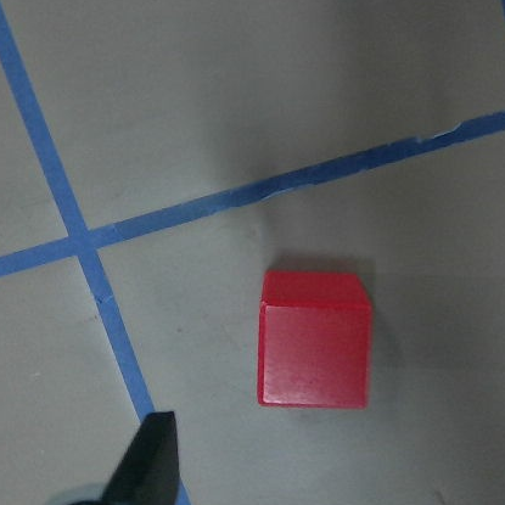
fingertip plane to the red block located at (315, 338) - 0.08 m
